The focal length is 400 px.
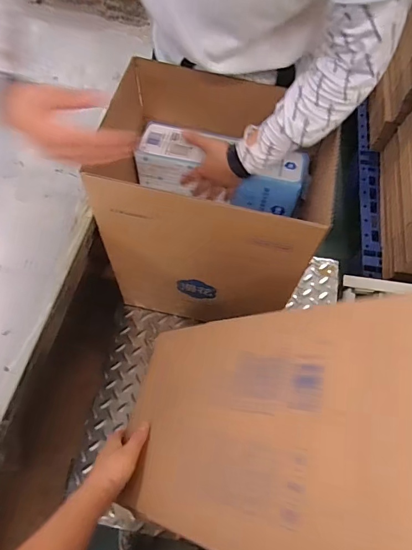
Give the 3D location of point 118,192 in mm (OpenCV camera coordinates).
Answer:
(-127, -119, 582)

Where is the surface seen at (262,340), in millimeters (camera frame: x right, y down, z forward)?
(68, 79, 489)

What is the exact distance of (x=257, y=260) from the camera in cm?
65.4

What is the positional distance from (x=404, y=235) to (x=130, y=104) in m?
0.97

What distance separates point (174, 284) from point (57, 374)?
529mm

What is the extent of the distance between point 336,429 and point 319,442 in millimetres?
22

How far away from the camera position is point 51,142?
48.3cm

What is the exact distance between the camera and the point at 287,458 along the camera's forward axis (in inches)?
15.14

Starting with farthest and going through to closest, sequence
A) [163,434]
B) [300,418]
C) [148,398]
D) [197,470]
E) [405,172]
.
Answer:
[405,172] → [148,398] → [163,434] → [197,470] → [300,418]

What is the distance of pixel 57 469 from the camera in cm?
106.0

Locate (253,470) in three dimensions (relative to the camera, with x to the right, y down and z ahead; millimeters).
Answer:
(48, 197, 406)

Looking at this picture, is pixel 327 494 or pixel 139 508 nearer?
pixel 327 494

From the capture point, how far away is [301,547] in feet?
1.07

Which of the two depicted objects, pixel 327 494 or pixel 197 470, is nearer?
pixel 327 494

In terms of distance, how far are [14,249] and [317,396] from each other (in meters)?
0.49

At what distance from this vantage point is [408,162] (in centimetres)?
135.0

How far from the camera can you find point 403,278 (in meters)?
1.45

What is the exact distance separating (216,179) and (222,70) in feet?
0.58

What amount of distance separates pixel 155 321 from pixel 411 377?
67.1cm

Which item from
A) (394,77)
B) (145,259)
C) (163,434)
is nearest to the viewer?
(163,434)

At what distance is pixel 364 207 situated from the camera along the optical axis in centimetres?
150.3

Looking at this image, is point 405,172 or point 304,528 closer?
point 304,528

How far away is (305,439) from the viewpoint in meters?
0.38
